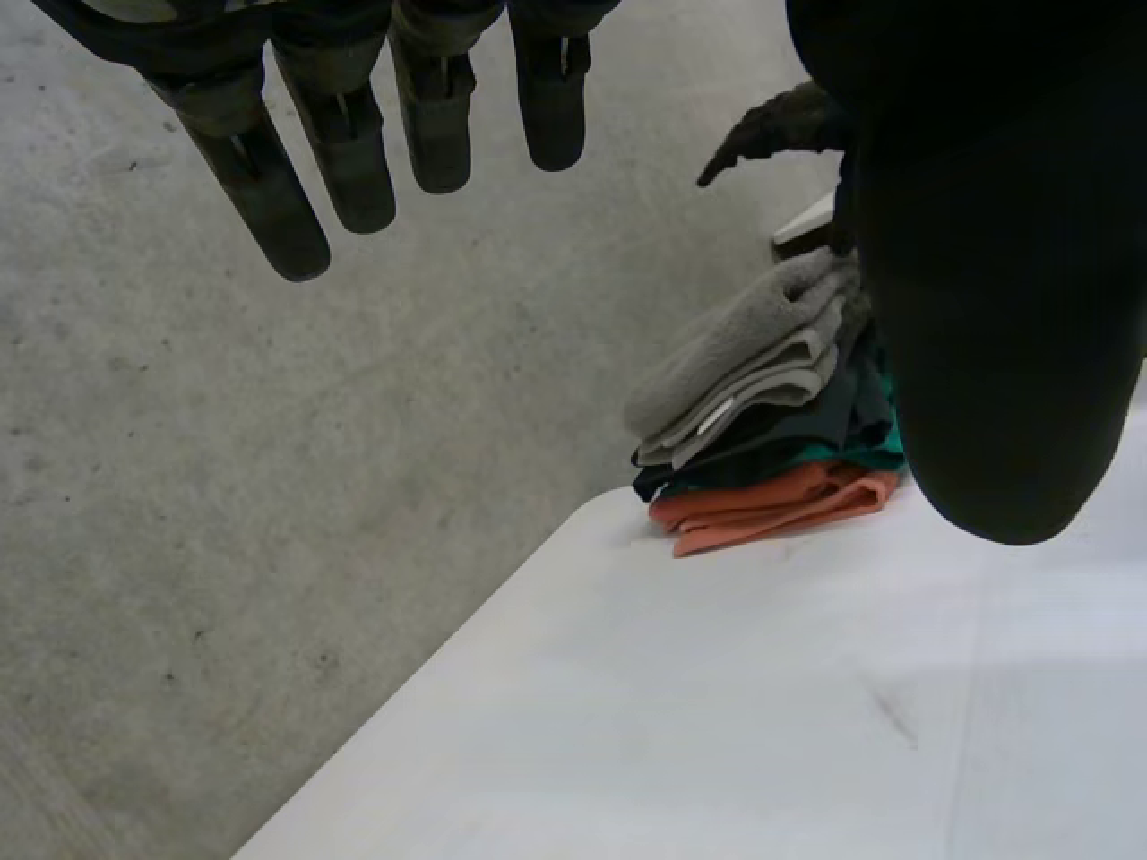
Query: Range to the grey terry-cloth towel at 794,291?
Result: Roughly 55.2 cm.
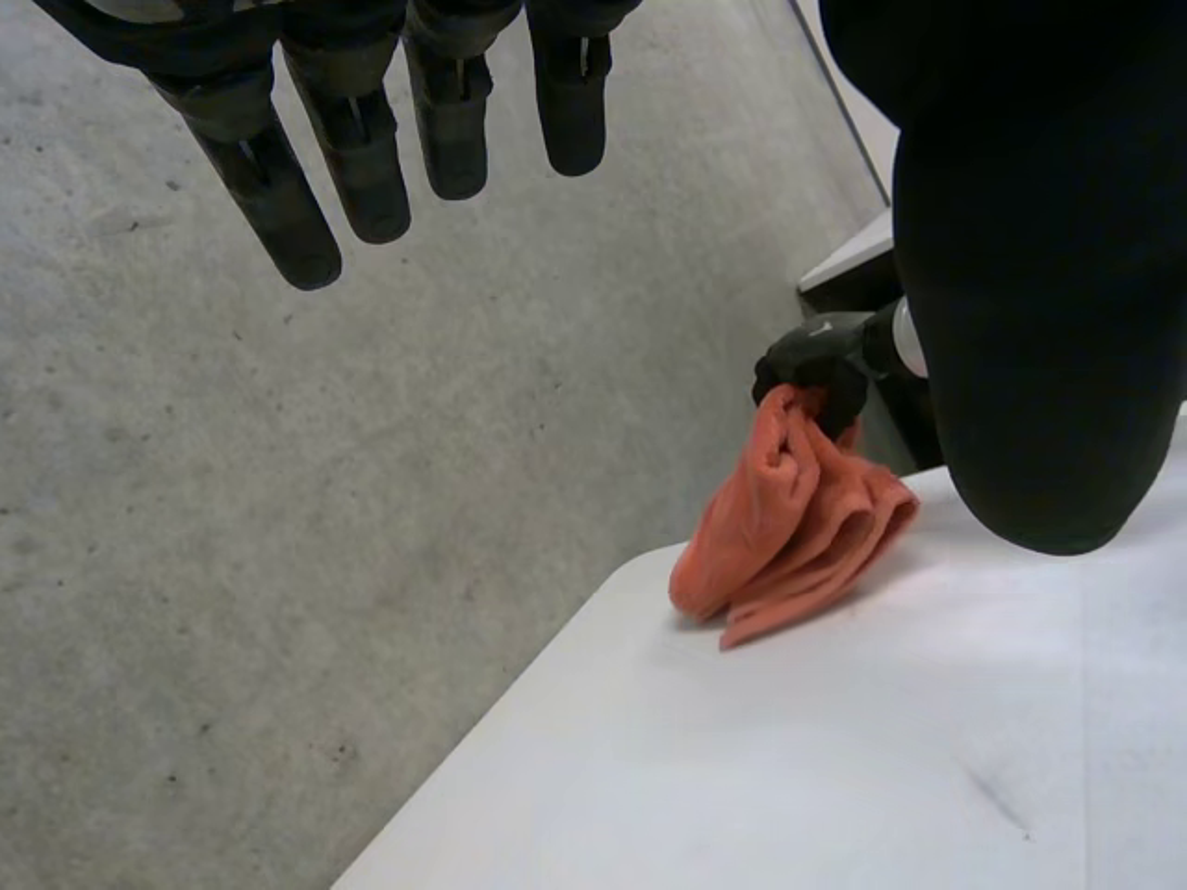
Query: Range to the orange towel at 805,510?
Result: Roughly 59.0 cm.
